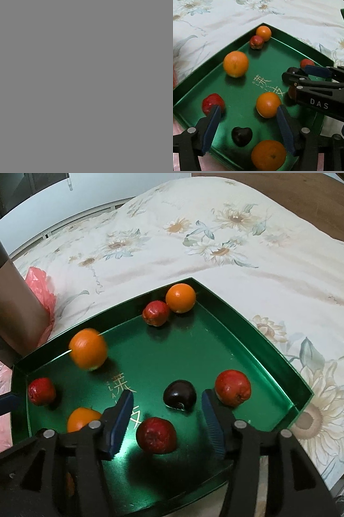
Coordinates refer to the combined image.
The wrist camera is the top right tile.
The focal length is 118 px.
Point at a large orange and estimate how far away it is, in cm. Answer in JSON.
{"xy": [235, 64], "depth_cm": 18.4}
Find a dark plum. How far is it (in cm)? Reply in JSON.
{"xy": [241, 136], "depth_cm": 13.5}
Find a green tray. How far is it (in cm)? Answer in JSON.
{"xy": [201, 79], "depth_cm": 20.2}
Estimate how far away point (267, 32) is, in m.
0.268
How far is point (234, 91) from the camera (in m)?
0.197
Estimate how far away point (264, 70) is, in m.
0.232
